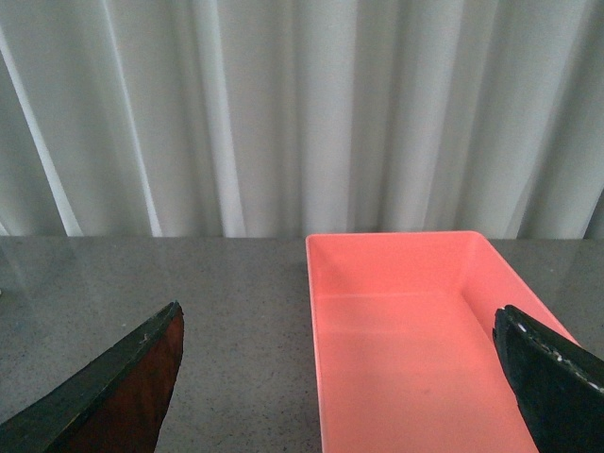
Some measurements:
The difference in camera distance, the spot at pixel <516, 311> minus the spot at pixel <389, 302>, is -457 mm.
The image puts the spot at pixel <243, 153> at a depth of 634 mm.
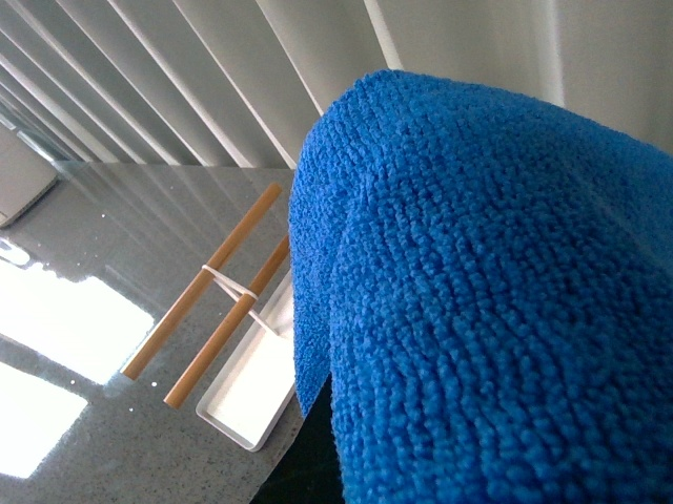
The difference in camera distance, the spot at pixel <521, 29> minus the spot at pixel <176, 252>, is -331 mm.
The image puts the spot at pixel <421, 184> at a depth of 67 mm.
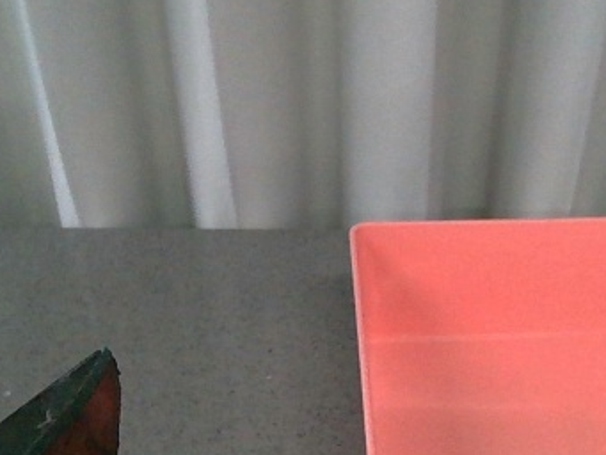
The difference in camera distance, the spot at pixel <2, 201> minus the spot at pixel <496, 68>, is 128 mm.
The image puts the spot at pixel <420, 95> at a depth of 636 mm.
